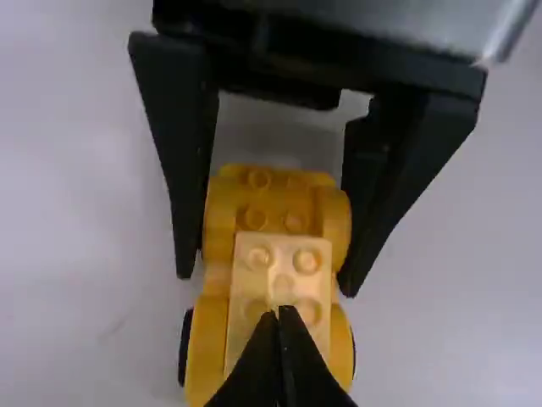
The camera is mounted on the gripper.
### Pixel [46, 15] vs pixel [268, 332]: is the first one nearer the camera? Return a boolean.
false

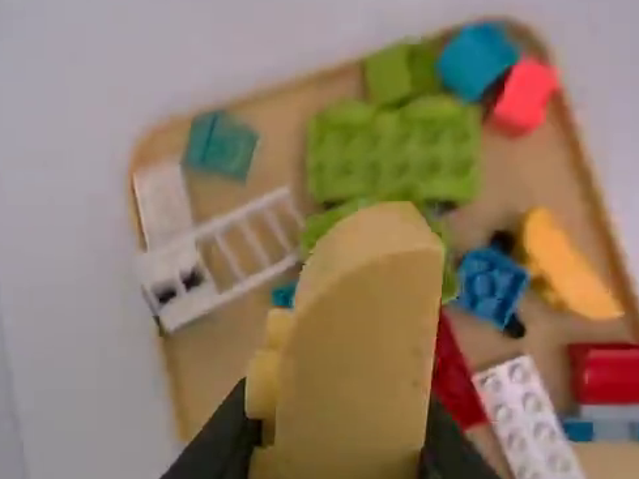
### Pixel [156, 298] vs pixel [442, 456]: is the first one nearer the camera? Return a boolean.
false

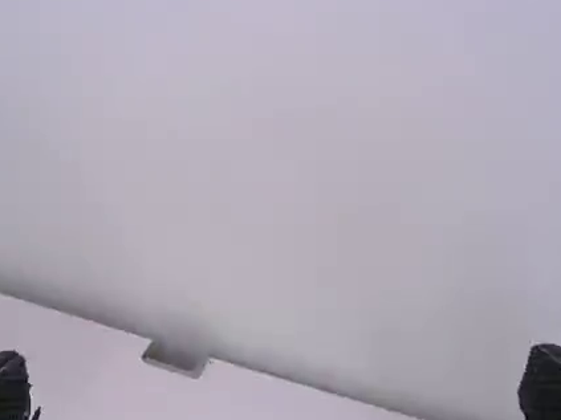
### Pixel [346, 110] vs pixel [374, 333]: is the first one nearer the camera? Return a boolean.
true

